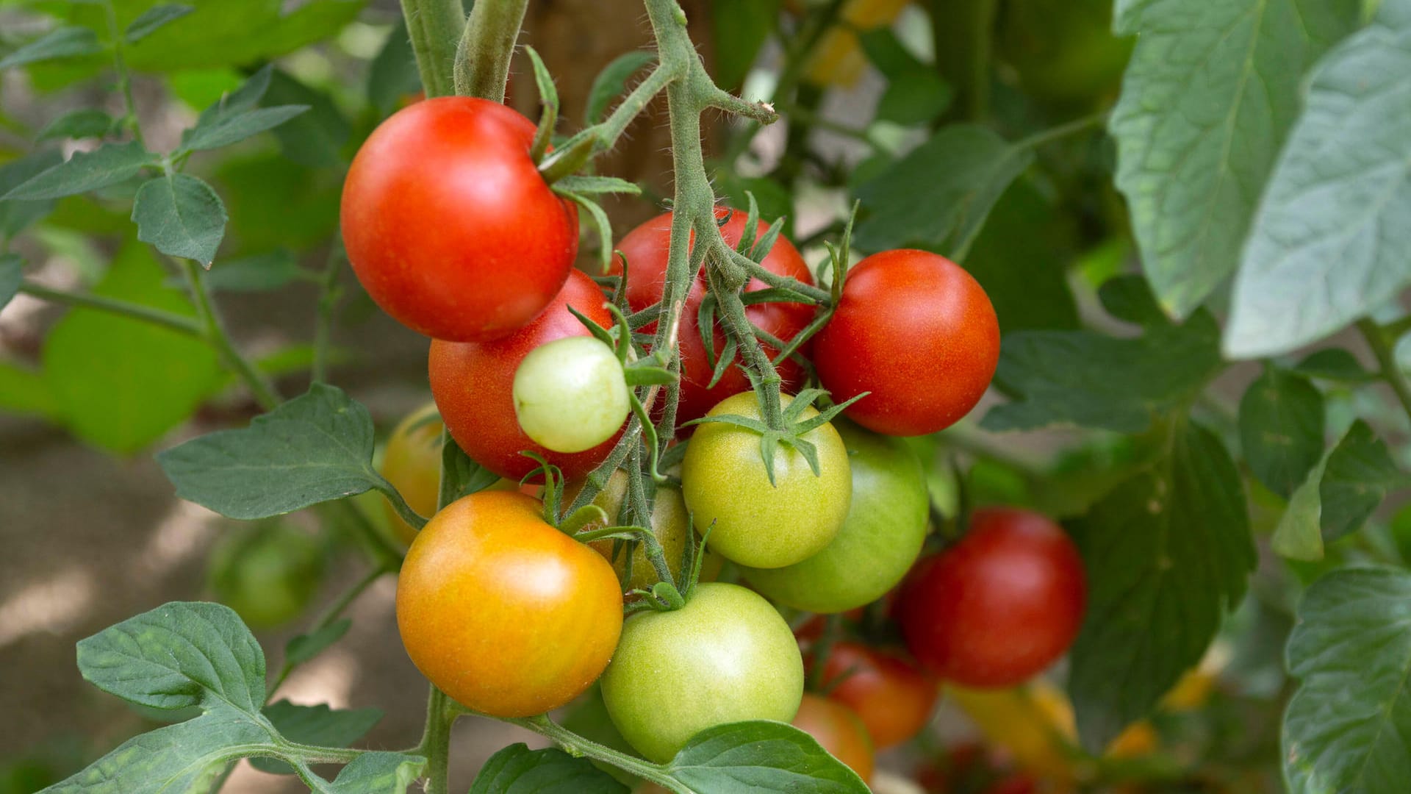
Operator: The tomato cluster — how wide is it in reality?
Robot: 13.6 cm.
Operator: Width across the dark red tomato at (458, 220), please.
Robot: 5.0 cm.
Operator: What width must the gripper clear to close on the yellow-orange tomato at (507, 606)?
Robot: 4.9 cm.
Operator: teleop here, will the small green tomato at (570, 395) fit between the pads at 5.4 cm open?
Robot: Yes.
